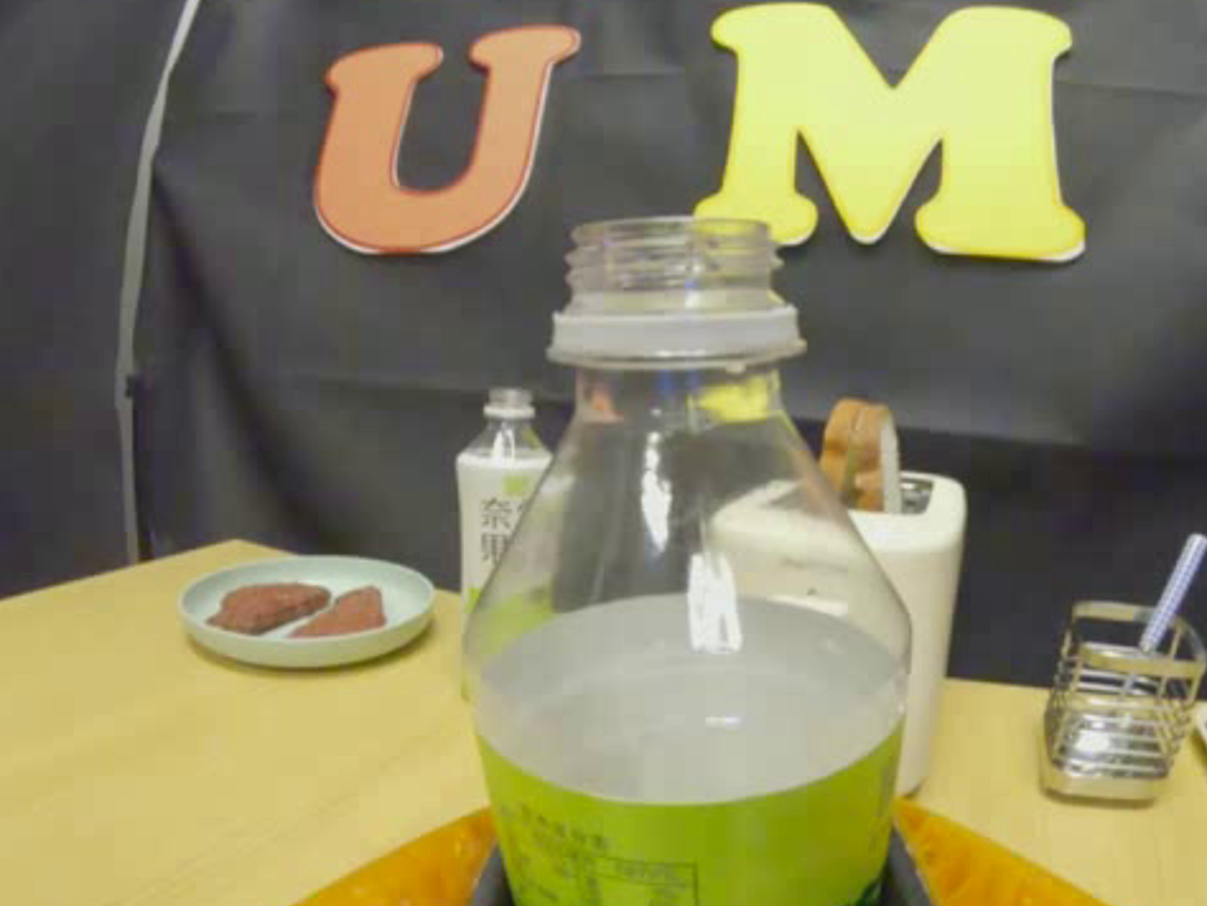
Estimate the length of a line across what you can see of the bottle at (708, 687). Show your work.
True size ≈ 5.7 cm
Edges: (468, 674), (903, 698)
Size in the image = √((903 - 468)² + (698 - 674)²) = 436 px
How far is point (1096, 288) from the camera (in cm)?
59.7
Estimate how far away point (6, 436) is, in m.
0.712
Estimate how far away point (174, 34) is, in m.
0.783
